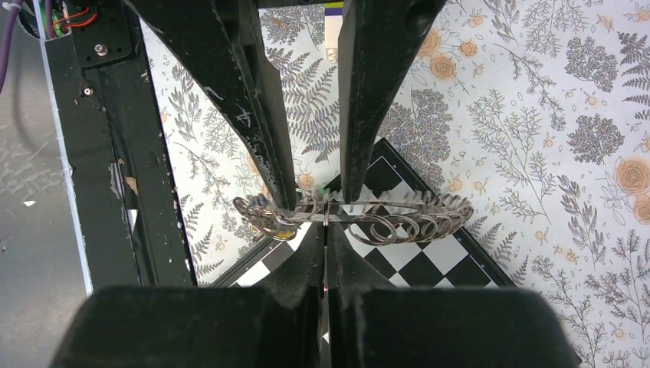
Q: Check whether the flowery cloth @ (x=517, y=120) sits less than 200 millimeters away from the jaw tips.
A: no
